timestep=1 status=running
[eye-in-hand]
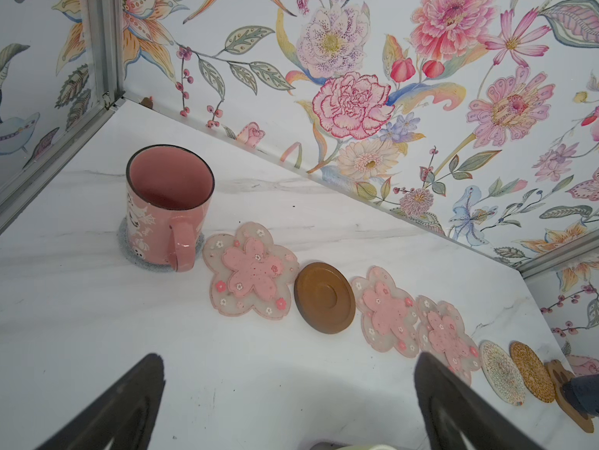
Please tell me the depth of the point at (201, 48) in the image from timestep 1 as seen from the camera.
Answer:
453 mm
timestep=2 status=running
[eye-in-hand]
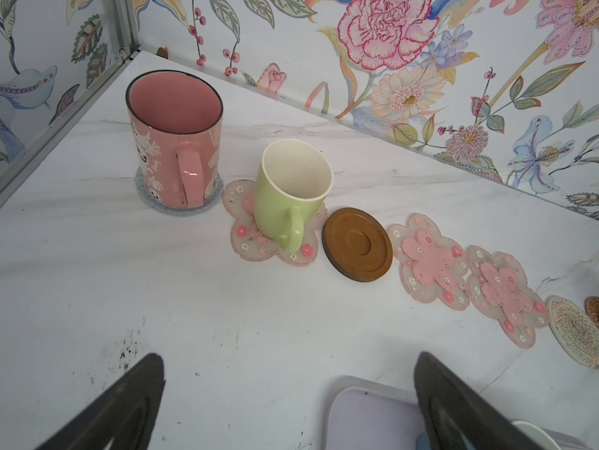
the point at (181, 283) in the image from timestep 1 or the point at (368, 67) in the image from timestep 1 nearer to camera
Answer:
The point at (181, 283) in the image from timestep 1
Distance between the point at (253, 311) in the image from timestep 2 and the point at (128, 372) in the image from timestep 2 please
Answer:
224 mm
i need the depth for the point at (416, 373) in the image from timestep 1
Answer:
98 mm
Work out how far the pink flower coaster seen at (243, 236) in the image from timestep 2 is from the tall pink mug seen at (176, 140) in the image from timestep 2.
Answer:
143 mm
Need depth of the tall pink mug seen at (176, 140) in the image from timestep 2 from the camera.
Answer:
227 mm
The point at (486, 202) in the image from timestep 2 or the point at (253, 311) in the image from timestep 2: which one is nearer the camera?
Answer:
The point at (253, 311) in the image from timestep 2
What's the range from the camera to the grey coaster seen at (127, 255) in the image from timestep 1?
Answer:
326 mm
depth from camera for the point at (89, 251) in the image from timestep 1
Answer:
308 mm
